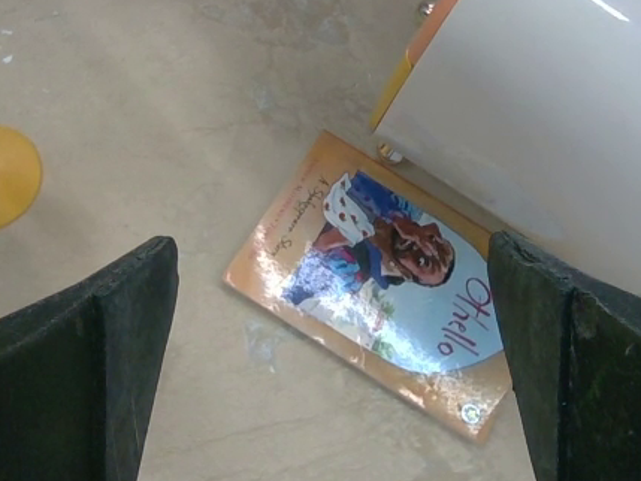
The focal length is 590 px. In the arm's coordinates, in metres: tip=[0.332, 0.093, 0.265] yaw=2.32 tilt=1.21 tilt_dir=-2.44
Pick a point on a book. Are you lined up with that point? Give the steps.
Book: pixel (356, 257)
Spot straight below the gripper: (282, 319)
Offset right in the image ≈ 0.049 m
Offset up in the image ≈ 0.041 m
Image right, in the arm's axes = (cos(yaw), sin(yaw)) = (cos(2.32), sin(2.32)) = (-0.681, 0.732)
Image up, in the arm's axes = (-sin(yaw), cos(yaw)) = (-0.732, -0.681)
Move = offset right * image right + offset up * image up = 0.049 * (-0.681, 0.732) + 0.041 * (-0.732, -0.681) = (-0.063, 0.008) m
New position = tip + move = (0.332, 0.093) + (-0.063, 0.008) = (0.269, 0.101) m
Distance to move = sqrt((-0.063)^2 + 0.008^2) = 0.064 m
Lined up (within 0.02 m)? 0.064 >= 0.02, so no
